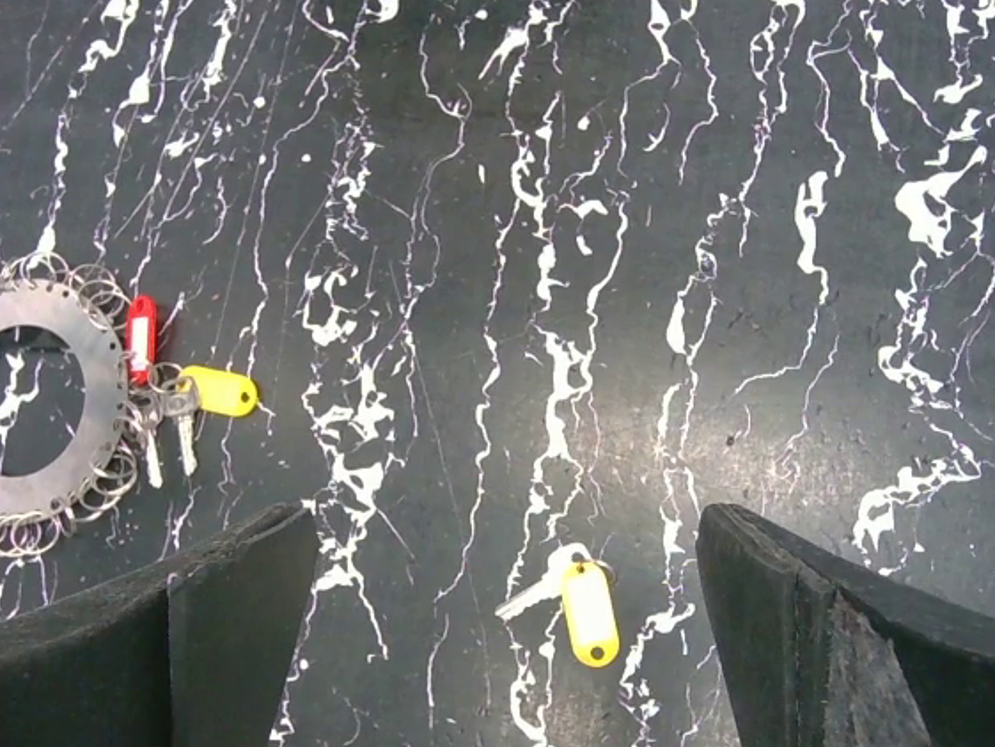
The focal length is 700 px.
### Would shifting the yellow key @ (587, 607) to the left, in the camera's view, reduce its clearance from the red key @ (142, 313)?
Yes

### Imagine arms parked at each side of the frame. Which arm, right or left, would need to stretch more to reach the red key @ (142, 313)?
Right

